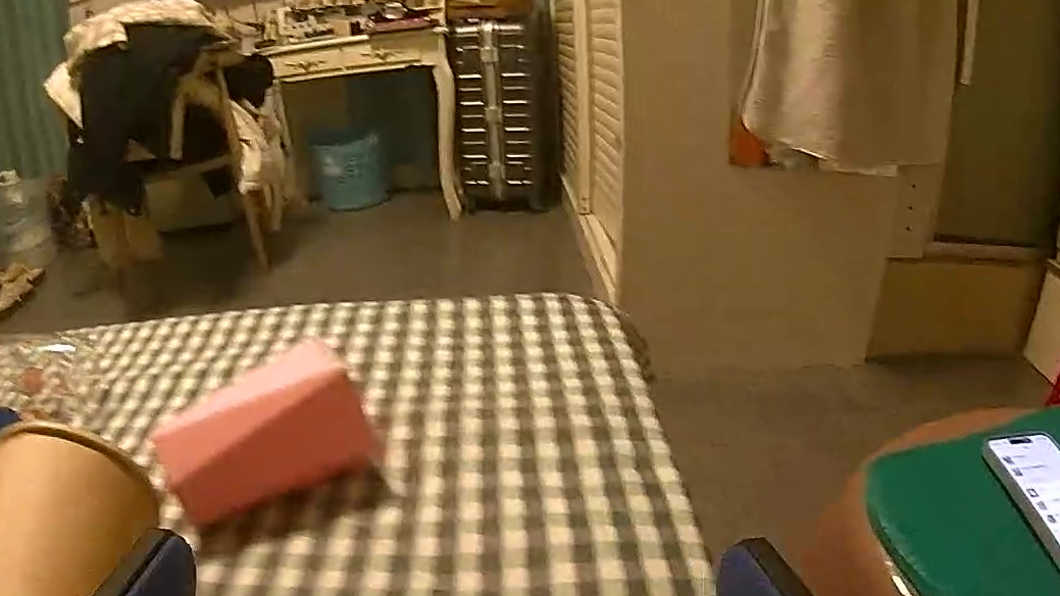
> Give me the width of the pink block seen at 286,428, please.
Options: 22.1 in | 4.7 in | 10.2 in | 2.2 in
2.2 in
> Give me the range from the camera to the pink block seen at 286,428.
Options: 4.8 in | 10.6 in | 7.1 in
10.6 in
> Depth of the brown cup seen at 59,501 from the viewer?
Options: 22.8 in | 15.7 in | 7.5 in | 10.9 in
7.5 in
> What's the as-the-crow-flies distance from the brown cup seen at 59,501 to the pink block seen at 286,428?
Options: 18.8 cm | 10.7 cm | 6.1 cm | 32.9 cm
10.7 cm
